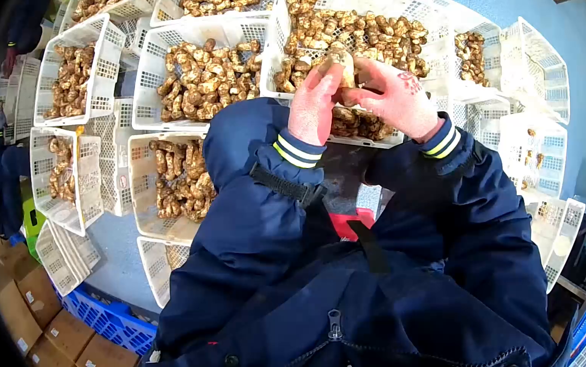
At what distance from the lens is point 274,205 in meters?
0.278

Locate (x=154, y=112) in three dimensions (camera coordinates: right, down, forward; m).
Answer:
(-0.530, -0.254, 0.740)

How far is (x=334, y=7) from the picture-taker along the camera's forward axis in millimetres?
518

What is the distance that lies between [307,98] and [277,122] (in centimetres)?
8.1

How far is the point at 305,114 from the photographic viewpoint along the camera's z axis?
0.285 meters

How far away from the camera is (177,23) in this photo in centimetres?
56.8

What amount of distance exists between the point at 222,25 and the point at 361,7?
0.423 metres

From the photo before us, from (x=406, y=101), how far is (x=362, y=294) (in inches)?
9.04

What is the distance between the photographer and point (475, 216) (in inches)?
10.18

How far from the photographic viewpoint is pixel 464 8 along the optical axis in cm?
52.8

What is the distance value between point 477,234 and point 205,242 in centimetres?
39.1

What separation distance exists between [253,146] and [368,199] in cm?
62.2

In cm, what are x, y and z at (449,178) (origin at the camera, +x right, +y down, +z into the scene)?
(21.1, -0.5, 26.6)

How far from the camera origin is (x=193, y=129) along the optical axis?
0.666 meters

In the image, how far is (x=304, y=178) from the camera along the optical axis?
0.297 metres

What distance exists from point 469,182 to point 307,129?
23.4 centimetres

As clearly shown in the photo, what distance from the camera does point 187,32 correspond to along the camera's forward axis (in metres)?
0.606

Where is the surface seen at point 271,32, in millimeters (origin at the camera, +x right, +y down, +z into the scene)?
(-60, -342, 454)
